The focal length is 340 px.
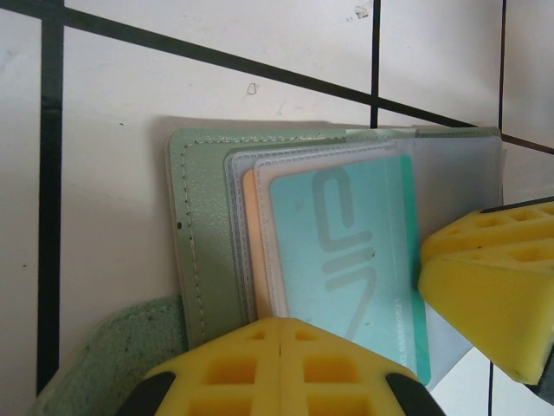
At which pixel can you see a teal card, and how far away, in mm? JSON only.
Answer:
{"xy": [342, 260], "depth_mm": 107}

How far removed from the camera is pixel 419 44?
0.139 meters

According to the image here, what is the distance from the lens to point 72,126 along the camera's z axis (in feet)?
0.239

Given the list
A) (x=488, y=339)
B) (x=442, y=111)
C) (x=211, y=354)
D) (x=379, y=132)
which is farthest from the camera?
(x=442, y=111)

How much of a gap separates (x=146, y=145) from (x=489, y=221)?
0.123m

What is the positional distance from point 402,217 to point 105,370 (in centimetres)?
10.2

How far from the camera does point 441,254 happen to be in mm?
117

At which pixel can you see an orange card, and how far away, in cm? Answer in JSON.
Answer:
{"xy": [257, 251], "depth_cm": 9.1}

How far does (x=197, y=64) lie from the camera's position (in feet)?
0.289

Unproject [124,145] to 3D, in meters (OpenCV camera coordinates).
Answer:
(-0.035, -0.015, 0.079)

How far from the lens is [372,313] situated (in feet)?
0.376

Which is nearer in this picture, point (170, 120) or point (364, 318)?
point (170, 120)

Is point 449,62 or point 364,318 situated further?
point 449,62

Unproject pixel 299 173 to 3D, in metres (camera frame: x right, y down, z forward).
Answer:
(0.007, -0.010, 0.098)

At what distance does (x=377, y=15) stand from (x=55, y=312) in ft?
0.449

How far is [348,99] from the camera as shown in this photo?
0.118m

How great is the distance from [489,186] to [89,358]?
0.586 ft

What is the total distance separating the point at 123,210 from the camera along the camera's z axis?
79mm

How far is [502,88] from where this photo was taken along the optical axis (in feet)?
0.592
